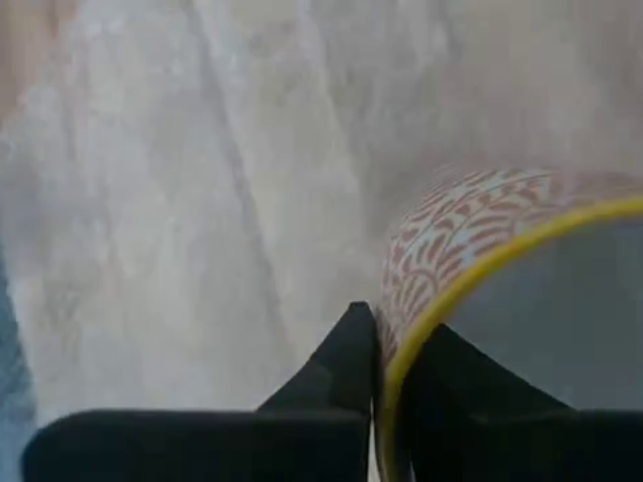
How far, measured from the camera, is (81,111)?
0.215m

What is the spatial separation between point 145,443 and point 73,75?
23.0 cm

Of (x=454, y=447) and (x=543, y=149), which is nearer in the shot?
(x=454, y=447)

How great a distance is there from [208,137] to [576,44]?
0.161 meters

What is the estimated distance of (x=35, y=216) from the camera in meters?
0.222

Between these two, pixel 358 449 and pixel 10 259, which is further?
pixel 10 259

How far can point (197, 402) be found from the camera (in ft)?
0.686

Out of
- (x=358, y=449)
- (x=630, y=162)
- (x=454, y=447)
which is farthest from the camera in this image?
(x=630, y=162)

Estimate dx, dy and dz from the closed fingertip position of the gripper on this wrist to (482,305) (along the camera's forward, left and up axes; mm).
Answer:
(63, -50, -7)

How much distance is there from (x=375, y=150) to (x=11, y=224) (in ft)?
0.614

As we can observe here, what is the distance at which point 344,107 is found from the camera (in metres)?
0.189

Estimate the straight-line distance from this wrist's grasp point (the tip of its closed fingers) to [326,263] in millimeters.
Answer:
87

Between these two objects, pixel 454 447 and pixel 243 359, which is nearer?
pixel 454 447

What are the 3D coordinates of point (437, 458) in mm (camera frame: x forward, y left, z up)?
(67, -18, -34)

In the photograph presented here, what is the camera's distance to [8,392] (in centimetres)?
23.0

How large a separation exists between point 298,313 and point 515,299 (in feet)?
0.303

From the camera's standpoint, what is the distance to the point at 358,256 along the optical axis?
7.52 inches

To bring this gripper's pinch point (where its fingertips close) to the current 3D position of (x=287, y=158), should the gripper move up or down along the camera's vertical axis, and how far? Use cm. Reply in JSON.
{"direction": "up", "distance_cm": 5.6}

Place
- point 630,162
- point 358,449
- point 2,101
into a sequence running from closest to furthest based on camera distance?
point 358,449
point 630,162
point 2,101

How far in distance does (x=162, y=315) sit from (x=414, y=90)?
6.11 inches

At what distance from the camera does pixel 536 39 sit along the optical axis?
0.565 feet

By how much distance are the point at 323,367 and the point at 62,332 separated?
0.203 m

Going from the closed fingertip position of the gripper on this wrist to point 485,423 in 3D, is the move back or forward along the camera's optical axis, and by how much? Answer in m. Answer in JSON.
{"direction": "back", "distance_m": 0.057}

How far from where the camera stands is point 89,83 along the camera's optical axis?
0.700 feet

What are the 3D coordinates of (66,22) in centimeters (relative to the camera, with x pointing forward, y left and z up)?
(21.4, 12.3, 10.6)

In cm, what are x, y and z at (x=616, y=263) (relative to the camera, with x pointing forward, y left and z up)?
(16.0, -11.2, -0.8)

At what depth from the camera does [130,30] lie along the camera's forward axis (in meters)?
0.208
